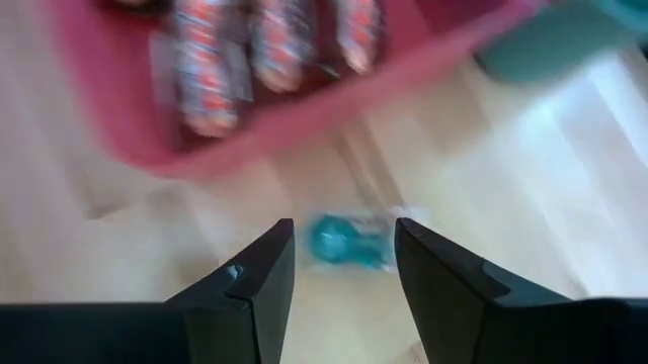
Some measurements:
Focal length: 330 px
How much does the wrist need to advance for the fingertips to be even with the teal bin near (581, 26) (inches)? Number only. 2.6
Which way should the end effector shift to line up with the teal bin, left or right? right
